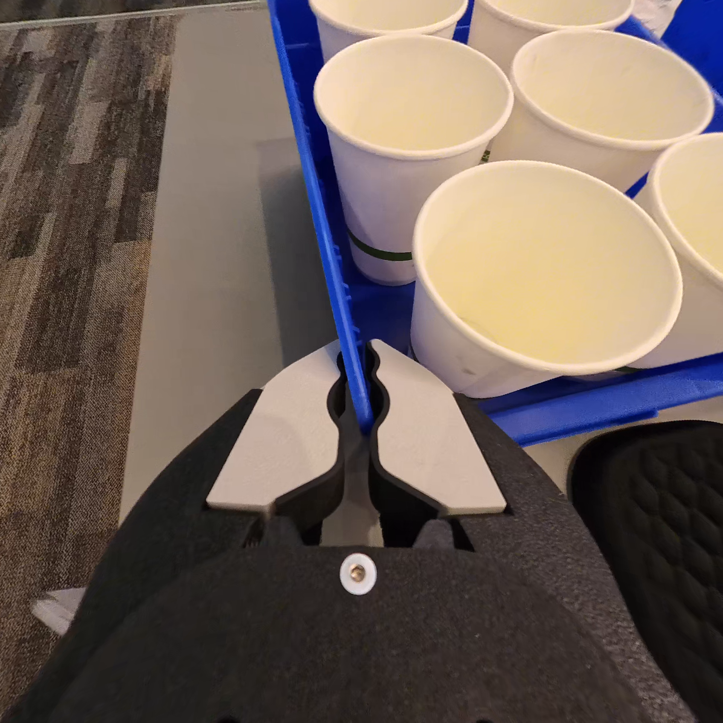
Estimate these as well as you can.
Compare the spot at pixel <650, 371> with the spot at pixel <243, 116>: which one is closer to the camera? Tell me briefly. the spot at pixel <650, 371>
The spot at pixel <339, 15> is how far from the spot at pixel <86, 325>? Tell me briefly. Just about 1270 millimetres.
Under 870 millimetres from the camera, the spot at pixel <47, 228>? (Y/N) N
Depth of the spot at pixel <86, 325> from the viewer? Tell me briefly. Approximately 1042 millimetres.
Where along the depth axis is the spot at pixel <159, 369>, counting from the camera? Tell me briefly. It's 208 millimetres away.
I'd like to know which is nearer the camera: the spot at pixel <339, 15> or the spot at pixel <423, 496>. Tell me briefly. the spot at pixel <423, 496>
